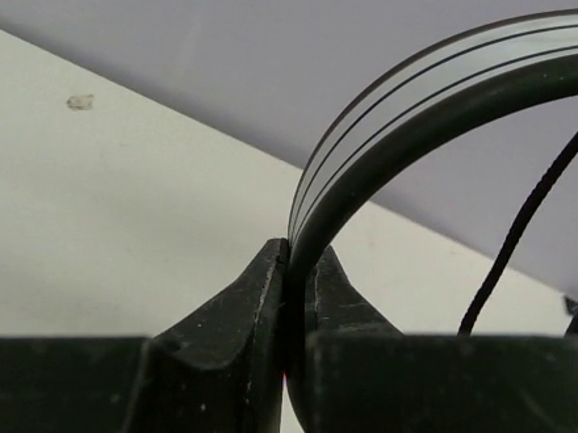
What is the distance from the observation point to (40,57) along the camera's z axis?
23.55 inches

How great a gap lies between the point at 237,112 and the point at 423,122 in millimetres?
549

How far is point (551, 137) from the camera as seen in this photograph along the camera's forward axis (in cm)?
56.2

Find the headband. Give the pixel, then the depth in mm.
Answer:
[461,61], 105 mm

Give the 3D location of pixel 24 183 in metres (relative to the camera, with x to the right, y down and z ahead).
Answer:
(-0.256, -0.033, 0.512)

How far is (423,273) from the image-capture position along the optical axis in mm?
664

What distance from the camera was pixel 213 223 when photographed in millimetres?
575

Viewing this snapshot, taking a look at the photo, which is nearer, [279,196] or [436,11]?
[436,11]

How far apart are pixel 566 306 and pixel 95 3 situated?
2.454 ft

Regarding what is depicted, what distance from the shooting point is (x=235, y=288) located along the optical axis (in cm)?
10.7

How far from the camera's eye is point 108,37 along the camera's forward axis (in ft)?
1.911

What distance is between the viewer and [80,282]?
484 millimetres

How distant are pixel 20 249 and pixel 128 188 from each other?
0.399 ft

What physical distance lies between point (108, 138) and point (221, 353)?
550 mm

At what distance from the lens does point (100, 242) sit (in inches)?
20.15

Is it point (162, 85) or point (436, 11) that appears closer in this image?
point (436, 11)

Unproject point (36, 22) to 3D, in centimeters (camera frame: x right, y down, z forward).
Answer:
(-28.5, -21.9, 58.8)

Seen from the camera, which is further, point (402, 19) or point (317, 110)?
point (317, 110)
